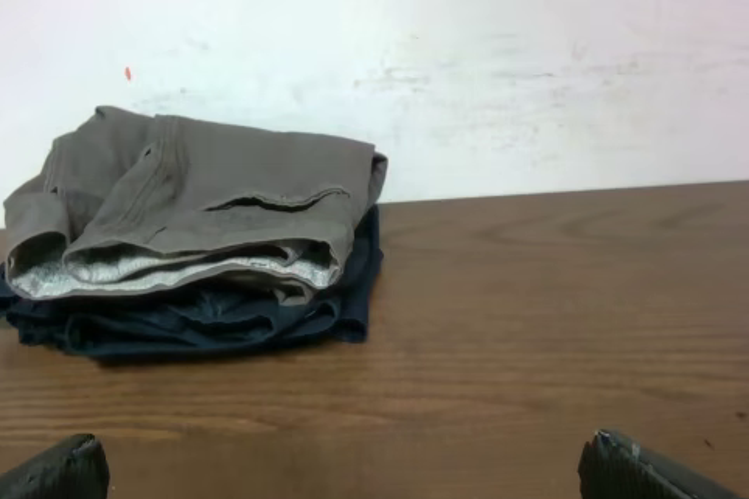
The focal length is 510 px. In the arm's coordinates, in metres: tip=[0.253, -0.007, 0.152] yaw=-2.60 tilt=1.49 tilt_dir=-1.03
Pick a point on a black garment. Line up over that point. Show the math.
Black garment: at (212, 317)
Spot straight below the gripper: below the image
Offset right in the image ≈ -0.095 m
Offset up in the image ≈ 0.222 m
Image right, in the arm's axes = (cos(yaw), sin(yaw)) = (cos(-2.60), sin(-2.60)) = (-0.857, -0.516)
Image up, in the arm's axes = (-sin(yaw), cos(yaw)) = (0.516, -0.857)
Move = offset right × image right + offset up × image up = -0.095 × (-0.857, -0.516) + 0.222 × (0.516, -0.857) = (0.196, -0.141) m
New position = tip + move = (0.253, -0.007) + (0.196, -0.141) = (0.449, -0.148) m
Distance to move = √(0.196² + (-0.141)²) = 0.241 m
Lined up before moving (within 0.02 m)? 0.241 ≥ 0.02, so no
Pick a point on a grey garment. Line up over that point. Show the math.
Grey garment: at (171, 201)
Spot straight below the gripper: below the image
Offset right in the image ≈ -0.147 m
Offset up in the image ≈ 0.329 m
Image right, in the arm's axes = (cos(yaw), sin(yaw)) = (cos(-2.60), sin(-2.60)) = (-0.857, -0.516)
Image up, in the arm's axes = (-sin(yaw), cos(yaw)) = (0.516, -0.857)
Move = offset right × image right + offset up × image up = -0.147 × (-0.857, -0.516) + 0.329 × (0.516, -0.857) = (0.296, -0.206) m
New position = tip + move = (0.253, -0.007) + (0.296, -0.206) = (0.549, -0.213) m
Distance to move = √(0.296² + (-0.206)²) = 0.361 m
Lined up before moving (within 0.02 m)? 0.361 ≥ 0.02, so no
